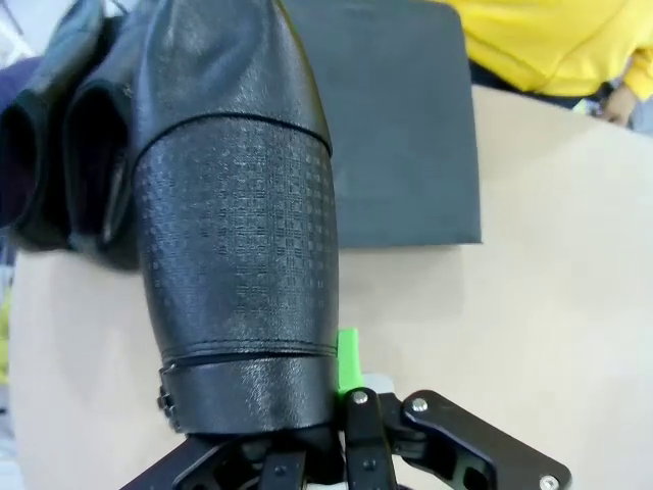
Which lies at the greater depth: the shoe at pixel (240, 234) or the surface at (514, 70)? The surface at (514, 70) is the farther one.
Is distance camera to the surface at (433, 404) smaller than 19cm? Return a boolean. true
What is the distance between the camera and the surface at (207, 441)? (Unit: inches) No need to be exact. 4in from the camera.
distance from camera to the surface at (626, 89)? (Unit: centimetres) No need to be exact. It's about 47cm away.
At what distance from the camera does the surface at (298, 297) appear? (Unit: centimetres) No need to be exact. About 10cm from the camera.
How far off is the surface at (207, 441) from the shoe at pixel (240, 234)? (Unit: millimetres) Looks like 60mm.
